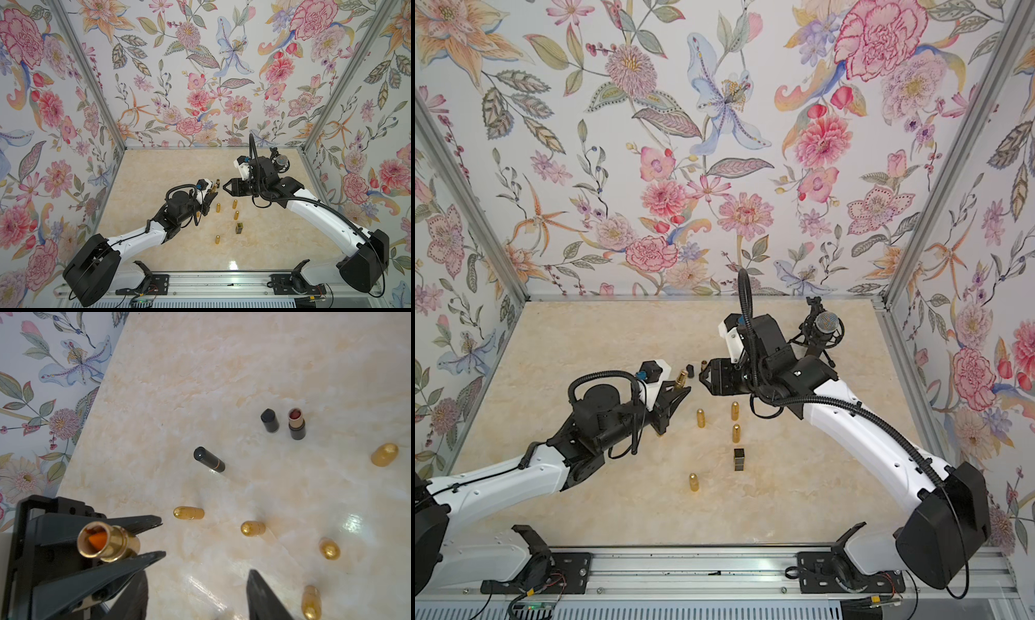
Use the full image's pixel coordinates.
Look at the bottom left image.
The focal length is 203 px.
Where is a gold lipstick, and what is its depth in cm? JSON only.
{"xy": [107, 543], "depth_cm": 11.3}
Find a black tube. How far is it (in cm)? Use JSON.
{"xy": [208, 460], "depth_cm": 28.8}
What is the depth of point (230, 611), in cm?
29.4
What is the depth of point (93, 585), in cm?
11.8
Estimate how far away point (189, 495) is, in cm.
36.9
